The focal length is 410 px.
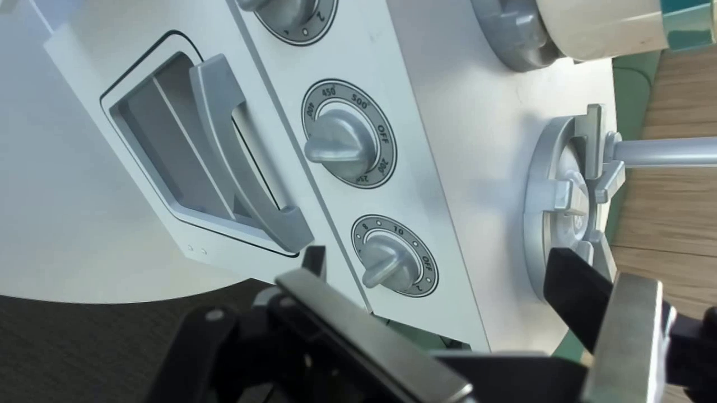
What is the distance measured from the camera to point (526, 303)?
253 mm

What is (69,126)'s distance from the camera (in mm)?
422

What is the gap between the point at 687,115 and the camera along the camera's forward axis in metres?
2.451

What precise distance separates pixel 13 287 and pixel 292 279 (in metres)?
0.441

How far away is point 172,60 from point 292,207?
0.125 meters

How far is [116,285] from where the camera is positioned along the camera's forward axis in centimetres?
47.7

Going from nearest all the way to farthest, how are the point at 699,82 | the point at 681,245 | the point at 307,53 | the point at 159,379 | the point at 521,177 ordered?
the point at 159,379
the point at 307,53
the point at 521,177
the point at 681,245
the point at 699,82

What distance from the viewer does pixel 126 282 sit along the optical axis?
48.5cm

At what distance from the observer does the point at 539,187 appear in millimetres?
237

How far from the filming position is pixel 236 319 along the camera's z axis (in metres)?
0.102

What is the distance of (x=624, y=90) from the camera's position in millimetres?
2586

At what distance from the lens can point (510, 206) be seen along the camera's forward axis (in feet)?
0.752

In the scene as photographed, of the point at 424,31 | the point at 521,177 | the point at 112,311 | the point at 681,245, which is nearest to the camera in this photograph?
the point at 424,31

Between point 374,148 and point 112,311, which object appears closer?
point 374,148

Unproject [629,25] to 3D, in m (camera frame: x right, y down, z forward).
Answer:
(0.116, -0.077, 0.177)

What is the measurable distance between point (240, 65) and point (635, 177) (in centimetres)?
265.1

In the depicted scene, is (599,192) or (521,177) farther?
(599,192)

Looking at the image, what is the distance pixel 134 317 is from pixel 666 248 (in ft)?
7.715

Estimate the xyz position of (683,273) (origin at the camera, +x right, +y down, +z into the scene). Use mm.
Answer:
(1542, 335, 1963)

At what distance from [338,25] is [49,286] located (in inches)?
17.29

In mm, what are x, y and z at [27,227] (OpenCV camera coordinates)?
(-330, 23, 408)

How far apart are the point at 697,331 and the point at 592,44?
0.452 ft

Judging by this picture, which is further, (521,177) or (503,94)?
(521,177)
